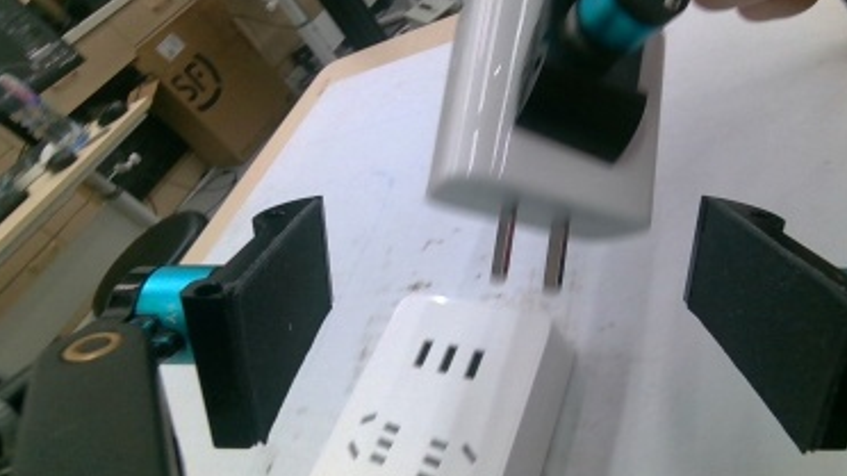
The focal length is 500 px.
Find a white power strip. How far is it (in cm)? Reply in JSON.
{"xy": [445, 422], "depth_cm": 19.6}
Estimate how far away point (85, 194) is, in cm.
161.5
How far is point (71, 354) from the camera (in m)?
0.063
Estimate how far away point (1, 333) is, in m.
1.422
